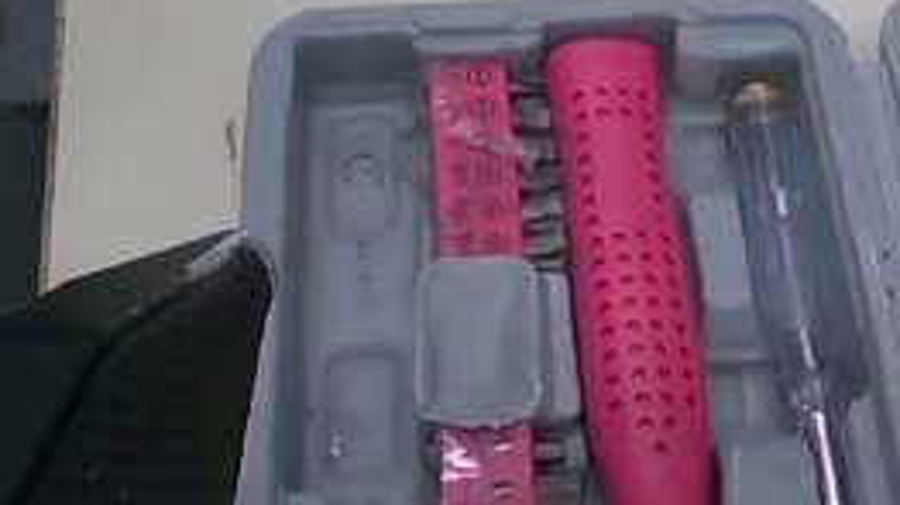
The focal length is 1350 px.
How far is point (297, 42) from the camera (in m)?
0.269
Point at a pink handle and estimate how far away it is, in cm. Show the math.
Position in the image: (644, 379)
Opposite edges: (575, 295), (687, 282)
Size in pixels = sqrt((687 - 575)^2 + (295 - 282)^2) = 113 px
Actual size ≈ 2.1 cm
Depth = focal length * actual size / size in pixels = 1350 * 2.1 / 113 = 25.1 cm
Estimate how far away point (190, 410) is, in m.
0.083
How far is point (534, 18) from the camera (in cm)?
27.5
